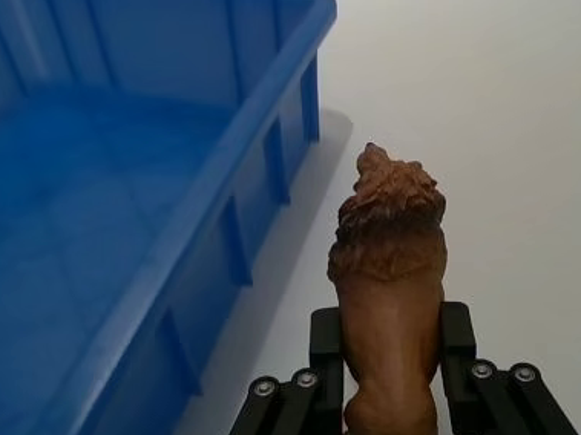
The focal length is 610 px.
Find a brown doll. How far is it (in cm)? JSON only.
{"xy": [390, 248], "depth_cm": 16.4}
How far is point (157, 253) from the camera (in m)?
0.158
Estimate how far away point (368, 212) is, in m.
0.165
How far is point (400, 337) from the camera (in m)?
0.158
